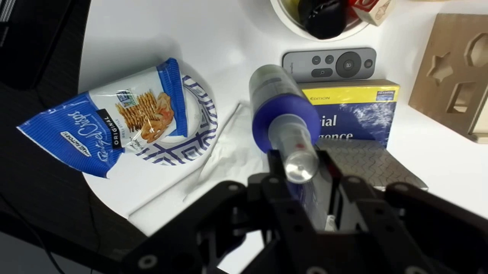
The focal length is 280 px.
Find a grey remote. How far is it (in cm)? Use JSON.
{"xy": [305, 68], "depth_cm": 41.0}
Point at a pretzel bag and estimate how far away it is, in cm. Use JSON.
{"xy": [126, 118], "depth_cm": 37.1}
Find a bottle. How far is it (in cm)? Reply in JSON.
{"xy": [284, 104], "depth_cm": 19.8}
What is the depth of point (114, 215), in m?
1.526
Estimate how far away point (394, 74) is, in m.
0.431
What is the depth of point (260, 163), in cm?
44.5
